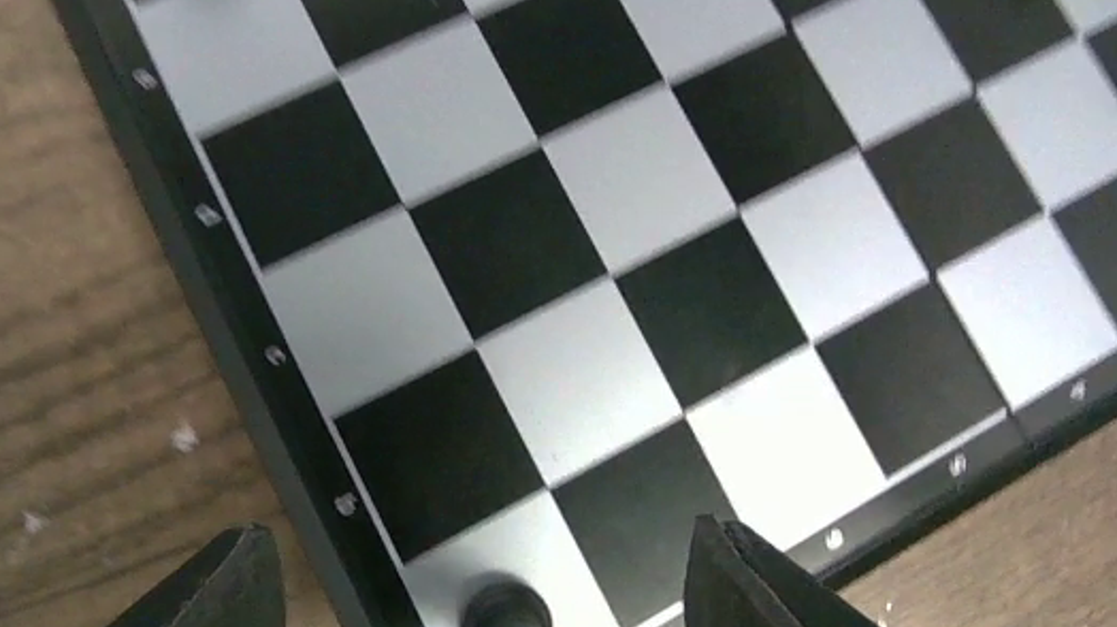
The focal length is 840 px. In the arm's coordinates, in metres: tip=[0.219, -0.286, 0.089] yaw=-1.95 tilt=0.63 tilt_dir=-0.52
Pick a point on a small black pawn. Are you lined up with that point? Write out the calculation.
Small black pawn: at (504, 625)
Where the gripper would land if lowered straight down: (452, 517)
Offset right in the image ≈ 0.008 m
Offset up in the image ≈ -0.018 m
Image right, in the arm's axes = (cos(yaw), sin(yaw)) = (cos(-1.95), sin(-1.95)) = (-0.370, -0.929)
Image up, in the arm's axes = (-sin(yaw), cos(yaw)) = (0.929, -0.370)
Move = offset right × image right + offset up × image up = 0.008 × (-0.370, -0.929) + (-0.018) × (0.929, -0.370) = (-0.020, -0.001) m
Goal = tip + move = (0.219, -0.286) + (-0.020, -0.001) = (0.199, -0.287) m
Distance to move = √((-0.020)² + (-0.001)²) = 0.02002 m
Lined up (within 0.02 m)? 0.02002 ≥ 0.02, so no
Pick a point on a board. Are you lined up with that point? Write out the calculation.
Board: at (636, 146)
Where the gripper would land if lowered straight down: (452, 517)
Offset right in the image ≈ 0.040 m
Offset up in the image ≈ 0.075 m
Image right, in the arm's axes = (cos(yaw), sin(yaw)) = (cos(-1.95), sin(-1.95)) = (-0.370, -0.929)
Image up, in the arm's axes = (-sin(yaw), cos(yaw)) = (0.929, -0.370)
Move = offset right × image right + offset up × image up = 0.040 × (-0.370, -0.929) + 0.075 × (0.929, -0.370) = (0.055, -0.065) m
Goal = tip + move = (0.219, -0.286) + (0.055, -0.065) = (0.274, -0.351) m
Distance to move = √(0.055² + (-0.065)²) = 0.085 m
Lined up (within 0.02 m)? 0.085 ≥ 0.02, so no
